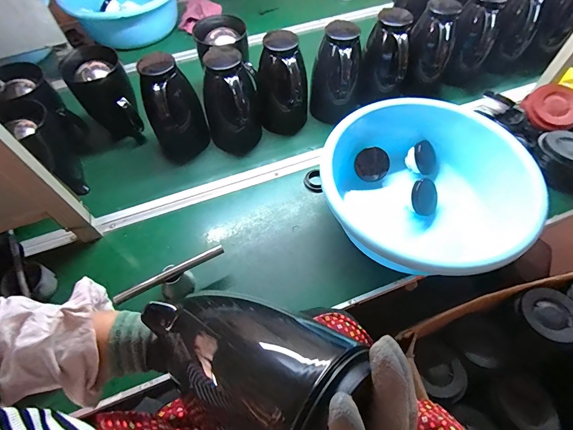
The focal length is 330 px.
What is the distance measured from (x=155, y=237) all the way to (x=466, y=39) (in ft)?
2.882

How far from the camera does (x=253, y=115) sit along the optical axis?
2.590ft

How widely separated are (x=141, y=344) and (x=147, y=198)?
17.56 inches

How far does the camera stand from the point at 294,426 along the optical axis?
20.1cm

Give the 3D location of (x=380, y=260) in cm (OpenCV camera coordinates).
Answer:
(17.5, 8.5, 61.6)

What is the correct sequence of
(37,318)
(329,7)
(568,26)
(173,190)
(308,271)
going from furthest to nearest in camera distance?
(329,7) → (568,26) → (173,190) → (308,271) → (37,318)

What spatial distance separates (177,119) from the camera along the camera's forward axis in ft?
2.556

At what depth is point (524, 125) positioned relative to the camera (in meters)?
0.782

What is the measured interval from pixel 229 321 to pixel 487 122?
2.157 ft

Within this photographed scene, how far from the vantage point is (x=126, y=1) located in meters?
0.957

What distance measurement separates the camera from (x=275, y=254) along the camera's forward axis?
26.37 inches

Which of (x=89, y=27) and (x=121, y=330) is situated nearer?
(x=121, y=330)

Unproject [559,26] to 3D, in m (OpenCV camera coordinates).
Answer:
(0.726, -0.502, 0.876)

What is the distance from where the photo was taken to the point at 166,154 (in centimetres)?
80.4

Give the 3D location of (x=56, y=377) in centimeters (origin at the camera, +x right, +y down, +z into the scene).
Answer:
(-22.7, 16.0, 32.4)

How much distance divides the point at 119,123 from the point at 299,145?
17.08 inches

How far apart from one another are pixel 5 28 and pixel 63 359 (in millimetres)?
762

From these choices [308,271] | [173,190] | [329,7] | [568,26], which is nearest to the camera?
[308,271]

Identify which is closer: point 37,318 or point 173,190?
point 37,318

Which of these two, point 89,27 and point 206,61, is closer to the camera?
point 206,61

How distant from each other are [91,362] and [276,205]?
1.500 ft

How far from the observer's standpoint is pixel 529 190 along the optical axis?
636mm

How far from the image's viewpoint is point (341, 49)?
27.64 inches
